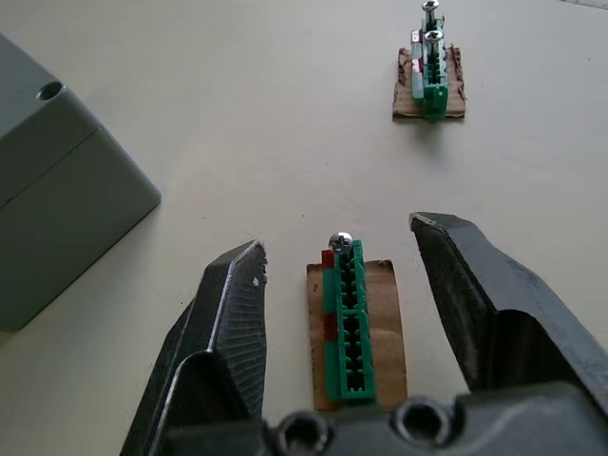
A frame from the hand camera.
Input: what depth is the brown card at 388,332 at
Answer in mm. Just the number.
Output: 104
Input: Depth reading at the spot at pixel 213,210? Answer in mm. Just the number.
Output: 144
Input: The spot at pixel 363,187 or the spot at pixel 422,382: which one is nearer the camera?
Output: spot at pixel 422,382
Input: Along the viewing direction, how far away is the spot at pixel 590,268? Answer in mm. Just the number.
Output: 102
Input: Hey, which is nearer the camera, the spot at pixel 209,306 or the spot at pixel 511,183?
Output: spot at pixel 209,306
